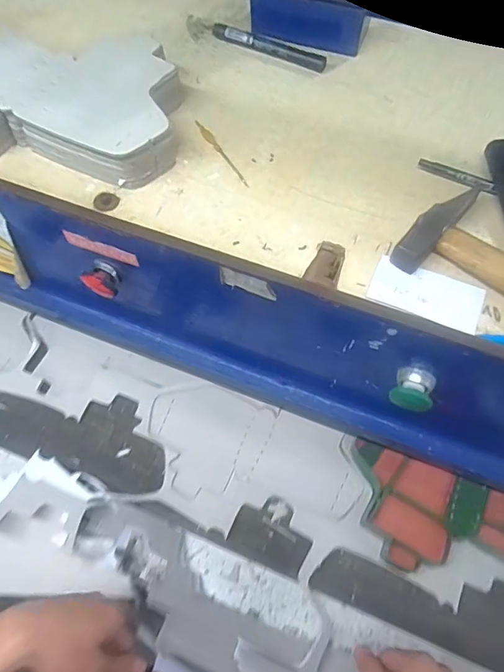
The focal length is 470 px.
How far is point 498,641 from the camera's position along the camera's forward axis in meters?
0.52

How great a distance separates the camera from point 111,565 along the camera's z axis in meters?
0.51

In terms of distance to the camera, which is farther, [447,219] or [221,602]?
[221,602]

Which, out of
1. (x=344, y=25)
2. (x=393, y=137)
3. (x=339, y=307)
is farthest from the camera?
(x=344, y=25)

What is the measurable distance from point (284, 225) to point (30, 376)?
1.466 feet

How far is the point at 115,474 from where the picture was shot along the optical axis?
2.028 ft

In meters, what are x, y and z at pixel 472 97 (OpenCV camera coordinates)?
(0.244, -0.263, 0.522)

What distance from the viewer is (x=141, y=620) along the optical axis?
52.3 cm

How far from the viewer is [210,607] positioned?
1.782 ft

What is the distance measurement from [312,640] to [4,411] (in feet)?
1.63

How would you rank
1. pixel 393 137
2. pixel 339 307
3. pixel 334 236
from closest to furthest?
pixel 339 307, pixel 334 236, pixel 393 137

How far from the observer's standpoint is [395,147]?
486 mm

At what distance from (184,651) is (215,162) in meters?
0.51

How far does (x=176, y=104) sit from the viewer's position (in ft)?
1.66

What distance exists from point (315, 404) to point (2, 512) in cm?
37.8

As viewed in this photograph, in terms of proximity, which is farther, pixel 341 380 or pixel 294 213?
pixel 341 380

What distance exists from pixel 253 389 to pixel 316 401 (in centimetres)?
8.0

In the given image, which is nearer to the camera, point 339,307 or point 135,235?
point 339,307

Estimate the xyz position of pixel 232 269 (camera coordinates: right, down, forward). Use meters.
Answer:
(-0.017, -0.057, 0.408)

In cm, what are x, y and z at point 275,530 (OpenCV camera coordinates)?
(3.0, 24.2, 58.8)

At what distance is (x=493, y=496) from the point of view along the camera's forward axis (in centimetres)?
58.8

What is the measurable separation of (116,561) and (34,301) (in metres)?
0.34

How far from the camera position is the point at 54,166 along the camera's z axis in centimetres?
46.8
